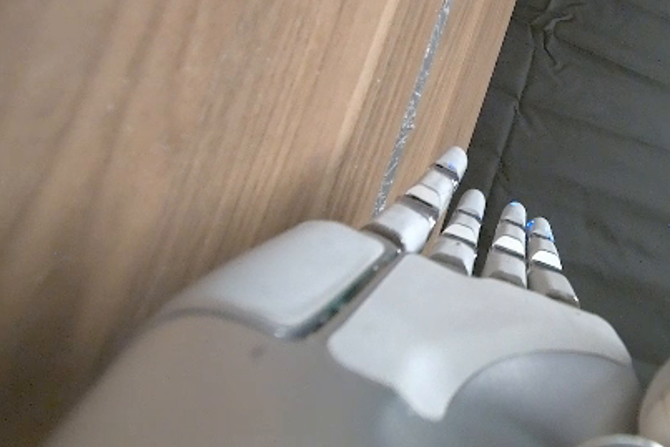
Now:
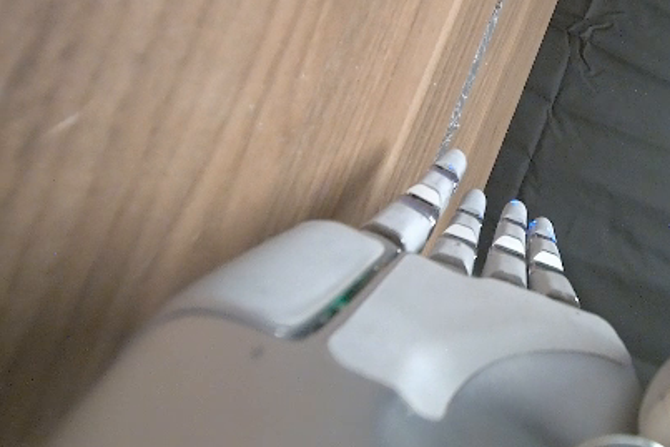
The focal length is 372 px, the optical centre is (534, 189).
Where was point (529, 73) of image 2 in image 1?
[493, 70]
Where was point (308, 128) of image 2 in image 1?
[206, 132]
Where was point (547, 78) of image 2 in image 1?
[512, 74]
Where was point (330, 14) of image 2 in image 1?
out of view
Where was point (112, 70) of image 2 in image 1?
out of view
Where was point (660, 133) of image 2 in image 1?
[630, 124]
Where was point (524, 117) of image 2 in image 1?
[490, 115]
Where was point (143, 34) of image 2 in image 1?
out of view
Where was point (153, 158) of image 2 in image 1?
out of view
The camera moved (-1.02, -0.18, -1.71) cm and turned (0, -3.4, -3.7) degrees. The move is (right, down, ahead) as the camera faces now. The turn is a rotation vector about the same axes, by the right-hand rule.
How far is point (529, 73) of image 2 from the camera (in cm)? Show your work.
In image 1: (493, 70)
Lens distortion: small, but non-square pixels can throw off triangulation
Estimated depth ~ 57.4 cm
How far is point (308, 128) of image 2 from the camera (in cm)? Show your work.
In image 1: (206, 132)
Lens distortion: small
Corrected for the turn = (206, 132) rotated by (0, 3.4, 3.7) degrees = (247, 115)
Shift in x = 247 - 308 = -61 px
Pixels from centre = 247 - 534 = -287 px
Depth = (focal length * move right - pixels from centre * move ahead) / shift = (372 * (-1.02) - (-287) * (-1.71)) / (-61) = (-379.44 - 490.77) / (-61) = -870.21 / (-61) = 14.3 cm
